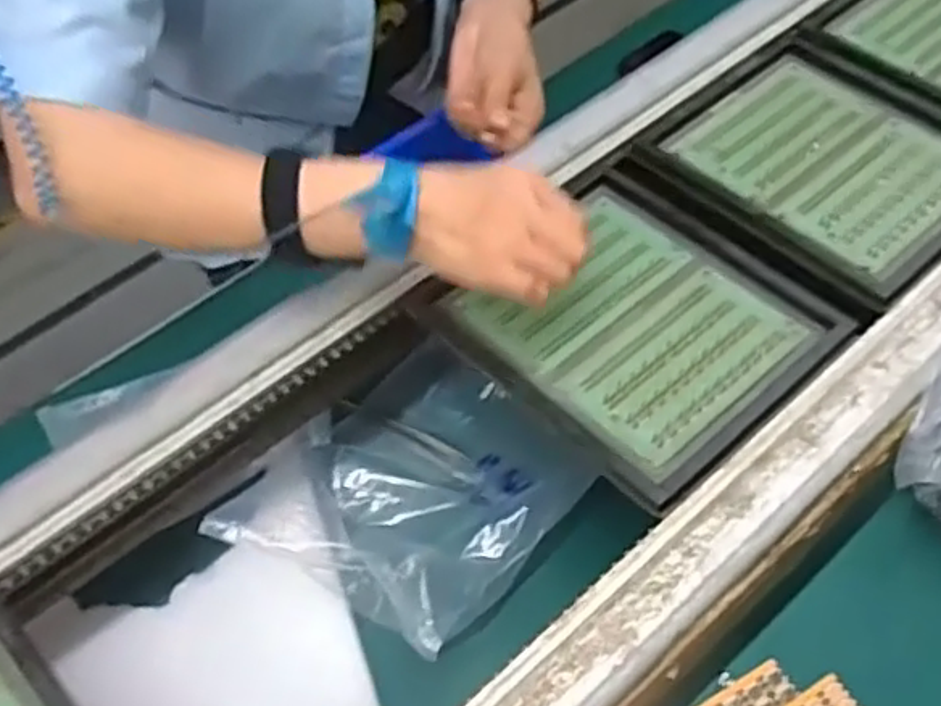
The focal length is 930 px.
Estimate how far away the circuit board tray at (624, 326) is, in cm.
58.8
